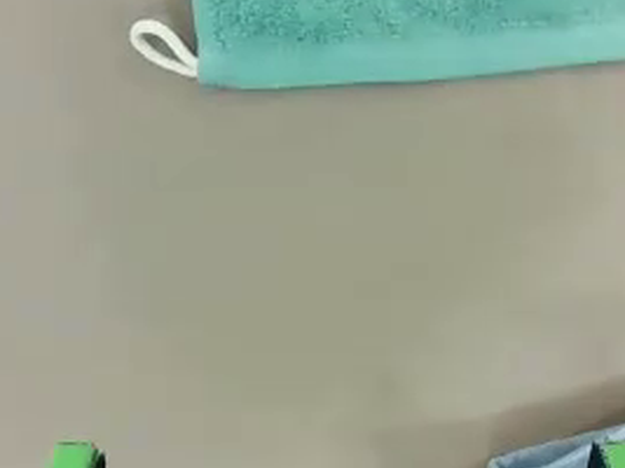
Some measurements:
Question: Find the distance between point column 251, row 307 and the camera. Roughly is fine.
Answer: 37cm

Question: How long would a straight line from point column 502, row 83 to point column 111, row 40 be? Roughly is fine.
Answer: 17cm

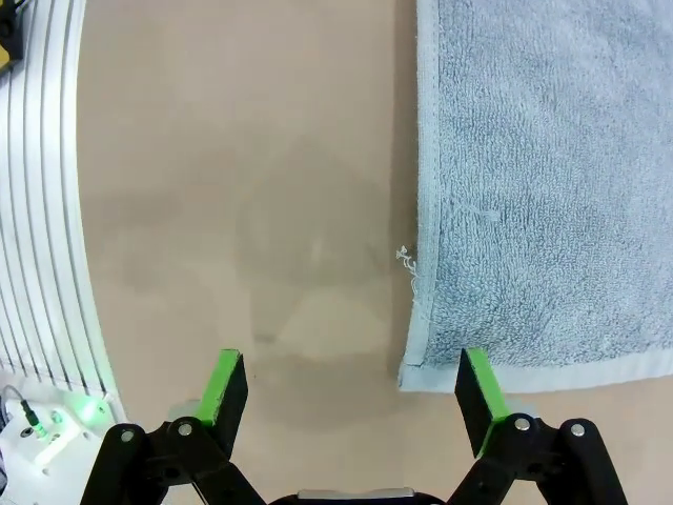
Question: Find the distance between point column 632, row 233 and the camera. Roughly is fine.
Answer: 13cm

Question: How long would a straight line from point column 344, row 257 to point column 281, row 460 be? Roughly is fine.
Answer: 12cm

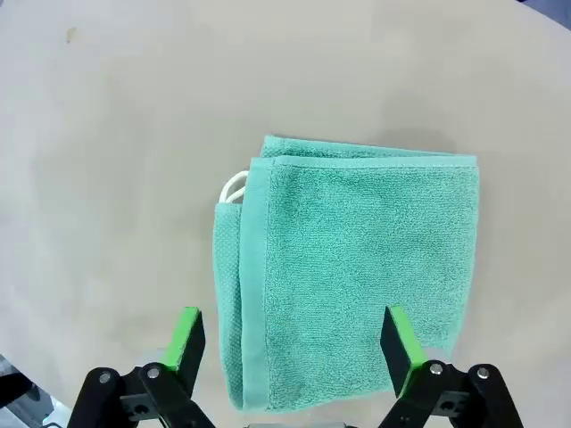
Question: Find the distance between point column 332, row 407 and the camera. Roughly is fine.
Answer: 26cm

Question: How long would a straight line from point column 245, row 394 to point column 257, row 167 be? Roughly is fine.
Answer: 16cm

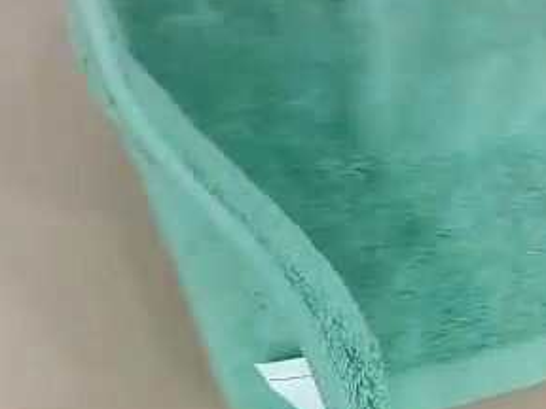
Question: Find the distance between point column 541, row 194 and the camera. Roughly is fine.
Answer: 25cm

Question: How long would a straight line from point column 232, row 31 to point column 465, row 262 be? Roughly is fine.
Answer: 12cm

